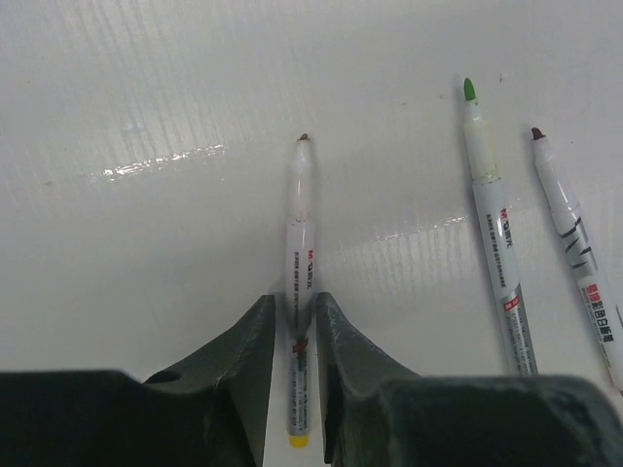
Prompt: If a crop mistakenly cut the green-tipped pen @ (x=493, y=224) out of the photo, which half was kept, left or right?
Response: left

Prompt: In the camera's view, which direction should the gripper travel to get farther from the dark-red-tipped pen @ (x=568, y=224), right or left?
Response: left

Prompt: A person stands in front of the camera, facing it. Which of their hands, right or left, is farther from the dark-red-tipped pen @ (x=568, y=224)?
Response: right

